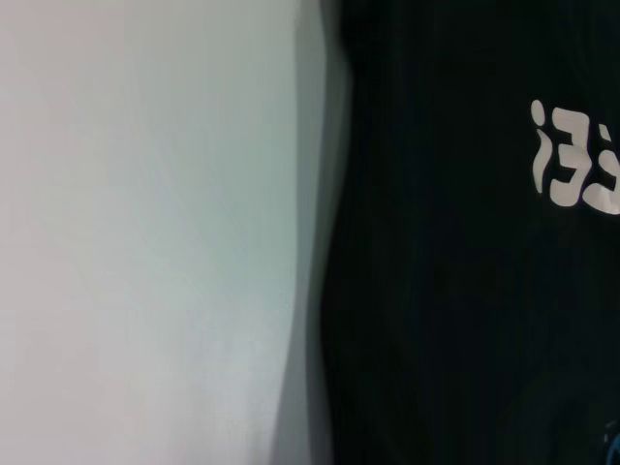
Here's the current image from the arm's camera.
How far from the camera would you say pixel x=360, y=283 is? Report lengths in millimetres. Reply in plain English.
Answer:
Pixel x=360, y=283 is at a depth of 194 mm.
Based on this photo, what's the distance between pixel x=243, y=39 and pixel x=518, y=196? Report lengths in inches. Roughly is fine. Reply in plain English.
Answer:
Pixel x=243, y=39 and pixel x=518, y=196 sit about 7 in from each other.
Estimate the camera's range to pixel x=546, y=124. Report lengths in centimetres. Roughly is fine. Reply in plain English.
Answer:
Looking through the camera, pixel x=546, y=124 is about 31 cm away.
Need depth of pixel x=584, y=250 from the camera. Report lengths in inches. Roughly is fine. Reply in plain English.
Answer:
Measured from the camera, pixel x=584, y=250 is 13 in away.
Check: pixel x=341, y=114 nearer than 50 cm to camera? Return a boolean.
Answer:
True
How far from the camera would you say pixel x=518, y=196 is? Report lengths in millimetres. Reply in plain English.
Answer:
The estimated depth of pixel x=518, y=196 from the camera is 283 mm.
